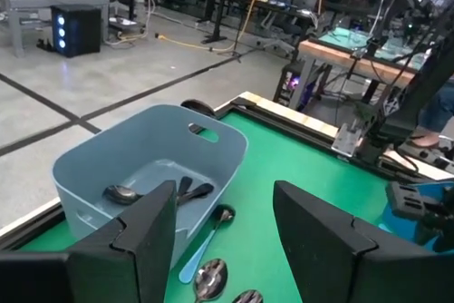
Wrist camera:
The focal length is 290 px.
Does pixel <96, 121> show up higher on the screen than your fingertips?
yep
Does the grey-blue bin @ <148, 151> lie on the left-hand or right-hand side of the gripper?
left
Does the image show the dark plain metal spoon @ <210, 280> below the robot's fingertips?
yep
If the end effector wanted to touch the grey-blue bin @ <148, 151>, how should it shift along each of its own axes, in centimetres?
left by 10.5 cm, down by 14.6 cm and forward by 40.7 cm
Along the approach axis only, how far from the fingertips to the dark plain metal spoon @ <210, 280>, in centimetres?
about 19.1 cm
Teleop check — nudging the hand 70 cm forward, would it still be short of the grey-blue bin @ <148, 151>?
nope
